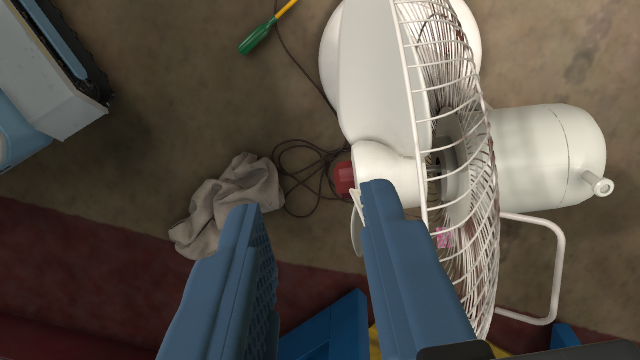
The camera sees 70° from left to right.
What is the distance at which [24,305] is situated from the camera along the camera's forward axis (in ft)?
3.513

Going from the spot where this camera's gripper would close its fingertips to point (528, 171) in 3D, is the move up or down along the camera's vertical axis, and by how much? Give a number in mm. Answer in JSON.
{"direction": "up", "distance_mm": 24}

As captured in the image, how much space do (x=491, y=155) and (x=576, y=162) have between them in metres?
0.148

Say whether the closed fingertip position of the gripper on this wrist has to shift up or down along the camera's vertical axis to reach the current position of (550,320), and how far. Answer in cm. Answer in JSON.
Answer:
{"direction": "down", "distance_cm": 7.9}

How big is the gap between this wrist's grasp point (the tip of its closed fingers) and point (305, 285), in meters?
0.879

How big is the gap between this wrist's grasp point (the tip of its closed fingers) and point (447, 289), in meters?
0.067

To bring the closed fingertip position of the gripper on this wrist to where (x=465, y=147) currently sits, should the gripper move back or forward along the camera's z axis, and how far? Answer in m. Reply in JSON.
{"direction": "forward", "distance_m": 0.256}

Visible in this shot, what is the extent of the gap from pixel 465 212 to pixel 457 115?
92 millimetres

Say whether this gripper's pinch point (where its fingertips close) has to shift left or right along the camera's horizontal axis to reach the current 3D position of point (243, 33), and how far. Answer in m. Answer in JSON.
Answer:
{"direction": "left", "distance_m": 0.135}

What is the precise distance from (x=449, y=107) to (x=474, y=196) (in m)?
0.094

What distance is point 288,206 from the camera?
0.933 m

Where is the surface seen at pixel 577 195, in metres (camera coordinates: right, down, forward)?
(0.243, 0.015, 0.430)

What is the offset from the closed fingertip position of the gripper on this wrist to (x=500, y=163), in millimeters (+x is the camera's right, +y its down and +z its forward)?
(164, -31, 260)

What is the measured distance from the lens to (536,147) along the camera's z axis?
412 millimetres

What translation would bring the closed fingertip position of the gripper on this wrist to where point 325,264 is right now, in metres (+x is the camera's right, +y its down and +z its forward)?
(0.013, 0.166, 0.828)

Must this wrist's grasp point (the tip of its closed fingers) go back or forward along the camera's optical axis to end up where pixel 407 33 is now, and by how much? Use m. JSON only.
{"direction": "forward", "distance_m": 0.163}

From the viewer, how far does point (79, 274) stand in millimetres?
1028

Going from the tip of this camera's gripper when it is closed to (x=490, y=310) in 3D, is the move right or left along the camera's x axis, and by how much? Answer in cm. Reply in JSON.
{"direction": "right", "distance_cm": 11.8}

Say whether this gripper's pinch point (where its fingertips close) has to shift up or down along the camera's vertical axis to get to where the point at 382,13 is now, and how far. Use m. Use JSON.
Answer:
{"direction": "up", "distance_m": 0.149}

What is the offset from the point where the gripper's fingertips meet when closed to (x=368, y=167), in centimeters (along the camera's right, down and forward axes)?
(4.7, -2.8, 28.1)
